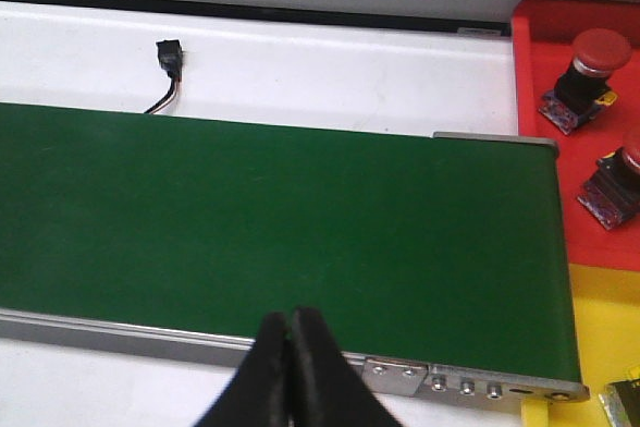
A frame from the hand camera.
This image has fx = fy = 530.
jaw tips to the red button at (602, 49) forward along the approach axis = 29.6 centimetres
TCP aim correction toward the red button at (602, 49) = Right: 21.5 centimetres, up: 4.1 centimetres
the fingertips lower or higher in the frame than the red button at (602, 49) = Lower
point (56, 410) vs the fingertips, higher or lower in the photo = Lower
